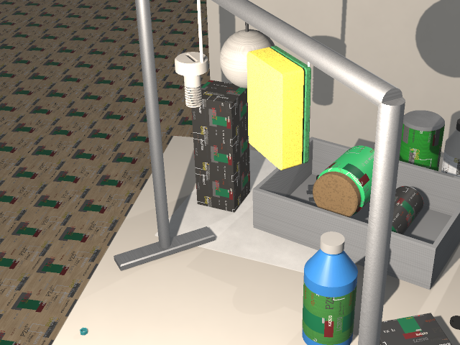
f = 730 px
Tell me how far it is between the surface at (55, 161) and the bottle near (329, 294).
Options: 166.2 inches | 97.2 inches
97.2 inches
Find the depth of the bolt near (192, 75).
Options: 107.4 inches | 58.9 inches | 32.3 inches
32.3 inches
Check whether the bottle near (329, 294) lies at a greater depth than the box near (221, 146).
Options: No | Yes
No
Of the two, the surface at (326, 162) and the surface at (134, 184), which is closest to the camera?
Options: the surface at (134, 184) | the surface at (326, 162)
the surface at (326, 162)
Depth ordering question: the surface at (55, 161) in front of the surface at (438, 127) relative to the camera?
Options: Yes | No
No
